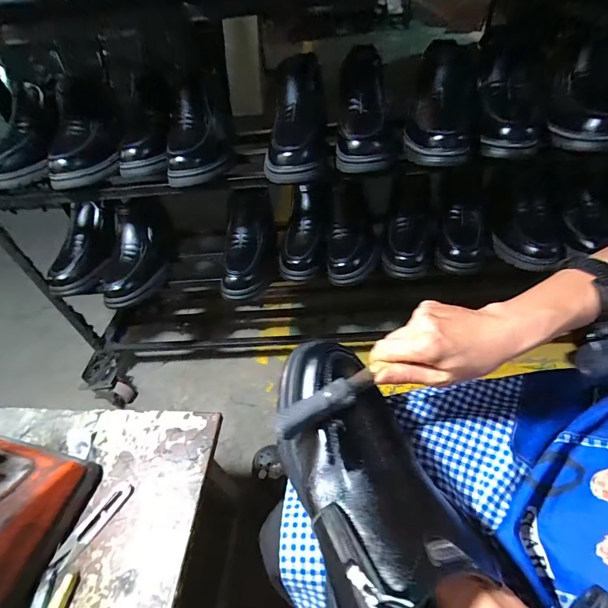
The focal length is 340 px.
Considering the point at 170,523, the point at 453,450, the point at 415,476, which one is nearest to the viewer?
the point at 415,476

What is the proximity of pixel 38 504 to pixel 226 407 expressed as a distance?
1.915 feet

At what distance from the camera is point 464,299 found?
1.008 m

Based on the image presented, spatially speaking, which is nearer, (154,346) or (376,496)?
(376,496)

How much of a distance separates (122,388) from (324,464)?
842 mm

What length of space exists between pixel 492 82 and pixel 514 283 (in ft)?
1.840

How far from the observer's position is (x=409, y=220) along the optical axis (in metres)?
0.727

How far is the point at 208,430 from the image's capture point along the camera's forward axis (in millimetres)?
487

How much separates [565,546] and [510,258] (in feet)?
1.812

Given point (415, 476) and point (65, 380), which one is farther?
point (65, 380)

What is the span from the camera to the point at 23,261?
2.439ft

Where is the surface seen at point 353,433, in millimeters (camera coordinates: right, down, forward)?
(42, 111, 293)

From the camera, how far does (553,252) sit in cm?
65.7

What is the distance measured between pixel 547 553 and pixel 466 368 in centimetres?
18.2

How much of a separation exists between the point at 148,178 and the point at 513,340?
61.4cm

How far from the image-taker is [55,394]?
103.5 centimetres

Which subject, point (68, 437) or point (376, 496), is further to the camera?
point (68, 437)

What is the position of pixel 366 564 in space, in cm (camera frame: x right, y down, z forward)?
(4.0, 16.6, 21.9)

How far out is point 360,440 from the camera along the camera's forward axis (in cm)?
29.2

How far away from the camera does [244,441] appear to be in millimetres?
875

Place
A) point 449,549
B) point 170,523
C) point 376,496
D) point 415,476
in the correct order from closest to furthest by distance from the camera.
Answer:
1. point 449,549
2. point 376,496
3. point 415,476
4. point 170,523

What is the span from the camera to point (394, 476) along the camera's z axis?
281 mm

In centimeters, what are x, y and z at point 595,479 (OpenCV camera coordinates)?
(25.3, 15.2, 29.8)
